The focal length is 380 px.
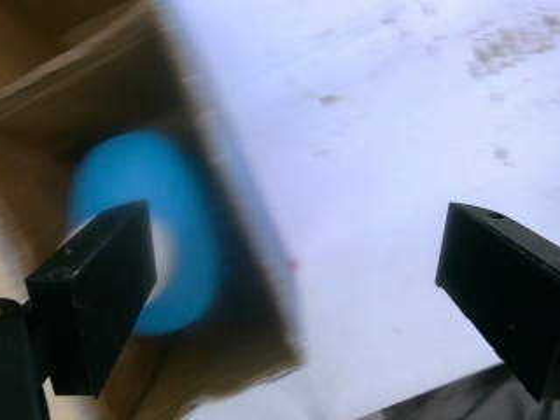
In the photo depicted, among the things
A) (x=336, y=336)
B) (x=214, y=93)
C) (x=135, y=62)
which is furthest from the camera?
(x=336, y=336)

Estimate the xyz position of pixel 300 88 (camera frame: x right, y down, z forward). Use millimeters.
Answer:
(15, -95, 300)

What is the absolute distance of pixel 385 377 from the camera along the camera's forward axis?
0.32 m

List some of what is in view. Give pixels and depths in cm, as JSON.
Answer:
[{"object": "blue box", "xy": [238, 289], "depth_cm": 29.8}]

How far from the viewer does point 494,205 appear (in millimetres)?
312

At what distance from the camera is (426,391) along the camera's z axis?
1.072 feet

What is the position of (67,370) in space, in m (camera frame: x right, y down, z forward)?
(-0.040, 0.030, 0.069)

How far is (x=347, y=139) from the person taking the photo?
0.30m

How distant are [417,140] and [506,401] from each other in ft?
1.04

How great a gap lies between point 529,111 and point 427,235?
0.405 ft

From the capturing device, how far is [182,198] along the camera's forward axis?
164 mm

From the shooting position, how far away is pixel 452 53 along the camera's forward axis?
0.983 feet

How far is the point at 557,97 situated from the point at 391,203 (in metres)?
0.15

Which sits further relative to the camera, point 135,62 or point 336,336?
point 336,336

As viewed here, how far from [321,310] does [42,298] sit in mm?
272

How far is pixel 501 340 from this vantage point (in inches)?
3.25

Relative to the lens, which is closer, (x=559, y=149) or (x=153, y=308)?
(x=153, y=308)

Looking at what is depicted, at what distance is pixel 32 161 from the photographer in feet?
0.59
